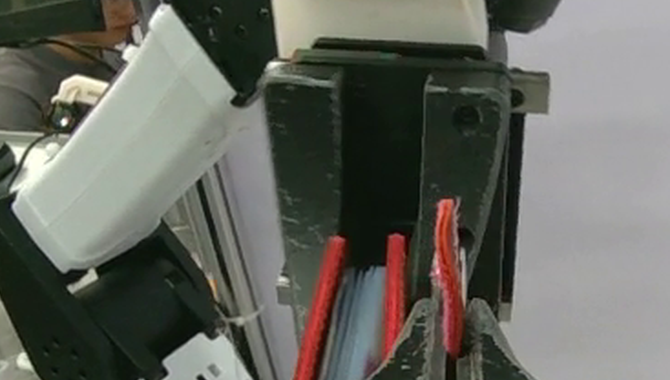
* **the surface at 249,225 depth from viewpoint:** 793 millimetres
* **the surface at 15,282 depth from viewpoint:** 447 millimetres
* **the surface at 114,379 depth from viewpoint:** 442 millimetres
* **the surface at 460,190 depth from viewpoint:** 206 millimetres
* **the surface at 176,302 depth from viewpoint:** 468 millimetres
* **the surface at 50,262 depth from viewpoint:** 435 millimetres
